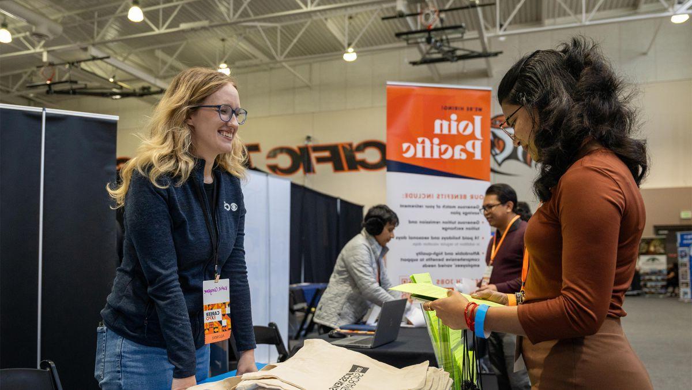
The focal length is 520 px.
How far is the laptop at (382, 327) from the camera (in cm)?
218.9
